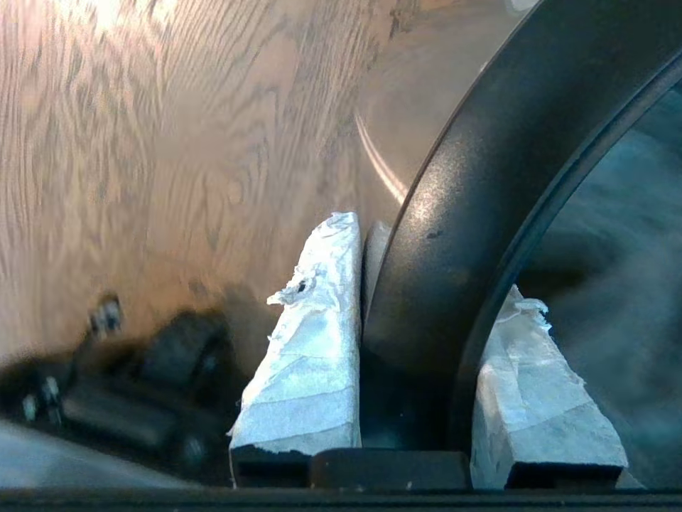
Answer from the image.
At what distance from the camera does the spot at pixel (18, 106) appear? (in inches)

22.0in

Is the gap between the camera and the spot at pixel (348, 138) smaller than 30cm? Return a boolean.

false

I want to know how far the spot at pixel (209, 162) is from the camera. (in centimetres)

54.1cm

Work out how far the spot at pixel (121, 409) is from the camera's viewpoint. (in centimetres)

42.1cm

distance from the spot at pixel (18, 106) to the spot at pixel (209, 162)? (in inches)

9.5in

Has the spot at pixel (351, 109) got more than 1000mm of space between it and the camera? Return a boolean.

false

